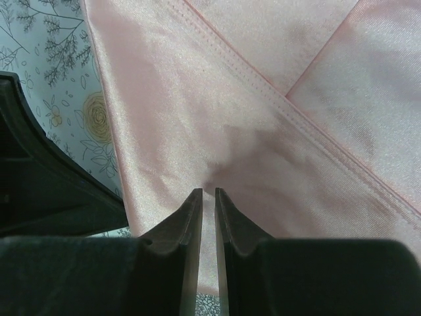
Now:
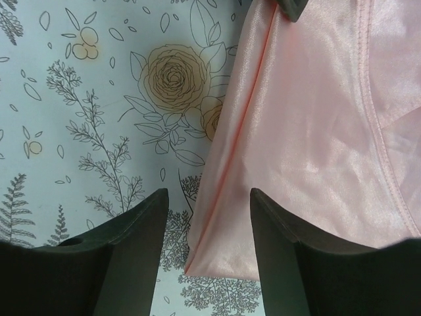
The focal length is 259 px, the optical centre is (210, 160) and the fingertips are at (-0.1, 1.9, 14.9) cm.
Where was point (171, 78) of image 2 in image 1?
[98, 118]
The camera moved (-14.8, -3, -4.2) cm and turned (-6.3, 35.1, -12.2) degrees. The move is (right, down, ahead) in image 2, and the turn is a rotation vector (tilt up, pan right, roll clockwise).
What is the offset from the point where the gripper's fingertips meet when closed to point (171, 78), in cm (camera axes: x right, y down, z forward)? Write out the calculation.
In image 1: (98, 118)
Lens distortion: small
Corrected for the turn = (98, 118) rotated by (6.3, -35.1, 12.2) degrees = (-193, -24)
Disparity in x = -193 − 171 = -364 px
Pixels from centre = -193 − 210 = -403 px
Depth = (focal length × move right − pixels from centre × move ahead) / disparity = (259 × (-14.8) − (-403) × (-4.2)) / (-364) = (-3833.2 − 1692.6) / (-364) = -5525.8 / (-364) = 15.2 cm
Right of the camera = (x − centre x) × depth / focal length = (171 − 210) × 15.2 / 259 = -2.3 cm
Down from the camera = (y − centre y) × depth / focal length = (78 − 160) × 15.2 / 259 = -4.8 cm
Offset = (right, down, depth) − fingertips = (-2.3, -4.8, 15.2) − (-0.1, 1.9, 14.9) = (-2.2, -6.7, 0.3) cm
Between the fingers? no
